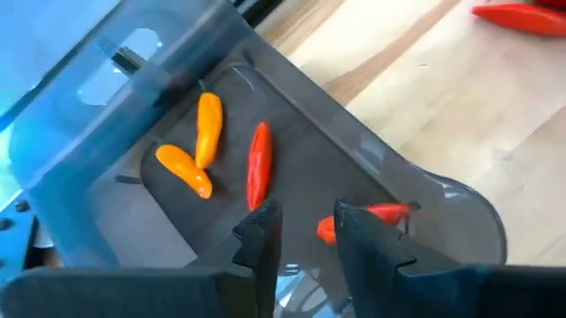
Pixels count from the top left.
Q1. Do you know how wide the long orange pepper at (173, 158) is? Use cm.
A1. 1.5 centimeters or so.

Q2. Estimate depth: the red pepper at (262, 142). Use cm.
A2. Depth: 18.6 centimeters.

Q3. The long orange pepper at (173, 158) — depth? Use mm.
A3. Depth: 194 millimeters.

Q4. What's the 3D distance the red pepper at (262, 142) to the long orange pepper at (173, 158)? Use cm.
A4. Around 6.2 centimeters.

